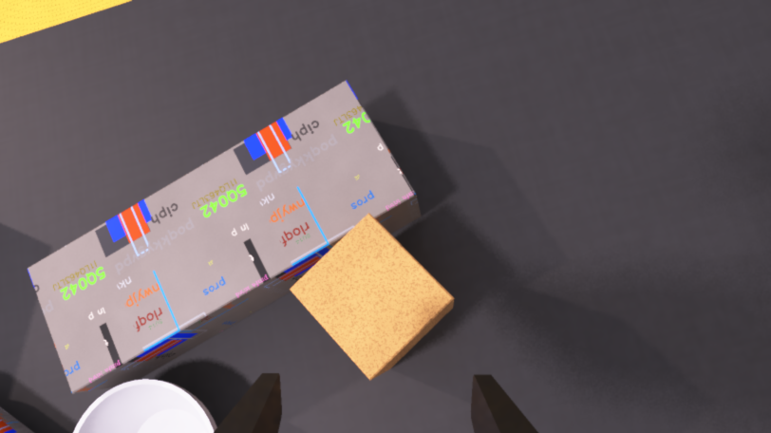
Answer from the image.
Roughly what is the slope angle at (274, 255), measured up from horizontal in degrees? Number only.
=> 0
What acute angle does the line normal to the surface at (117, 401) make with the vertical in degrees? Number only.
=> 69
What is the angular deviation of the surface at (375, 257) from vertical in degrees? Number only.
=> 90
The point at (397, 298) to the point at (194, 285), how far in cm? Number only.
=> 13.3
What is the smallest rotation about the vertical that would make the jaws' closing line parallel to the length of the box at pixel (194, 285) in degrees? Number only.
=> 29
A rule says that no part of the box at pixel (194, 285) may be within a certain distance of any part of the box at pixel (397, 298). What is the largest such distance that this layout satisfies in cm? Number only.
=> 0.4
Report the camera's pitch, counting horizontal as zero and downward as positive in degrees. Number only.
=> 75
